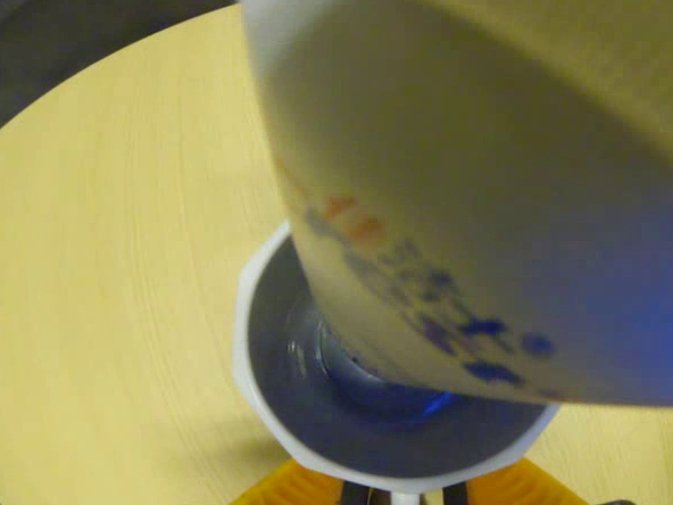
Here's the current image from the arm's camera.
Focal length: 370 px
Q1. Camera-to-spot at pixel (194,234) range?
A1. ~22.2 cm

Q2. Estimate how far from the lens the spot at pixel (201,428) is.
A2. ~18.3 cm

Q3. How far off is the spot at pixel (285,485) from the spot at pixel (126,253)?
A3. ~20.5 cm

